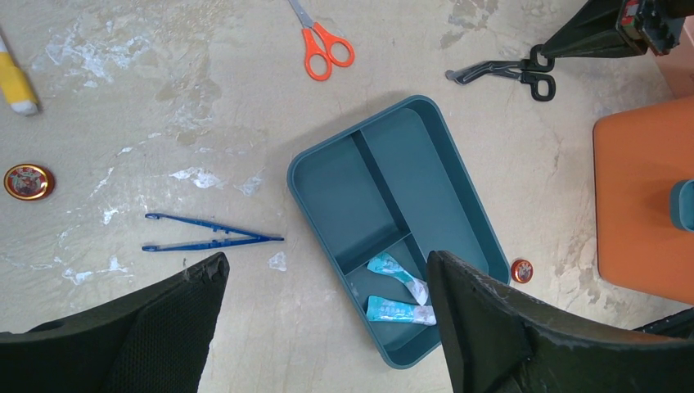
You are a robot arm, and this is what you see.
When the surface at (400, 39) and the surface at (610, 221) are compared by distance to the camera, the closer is the surface at (400, 39).
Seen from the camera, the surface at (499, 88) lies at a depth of 0.38m.
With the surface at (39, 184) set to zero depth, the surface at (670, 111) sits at 0.11m.
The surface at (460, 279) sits 0.12m from the camera.
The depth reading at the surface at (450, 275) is 0.13m.
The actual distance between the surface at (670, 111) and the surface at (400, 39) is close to 0.28m.
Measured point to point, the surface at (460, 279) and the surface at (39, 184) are 0.29m apart.
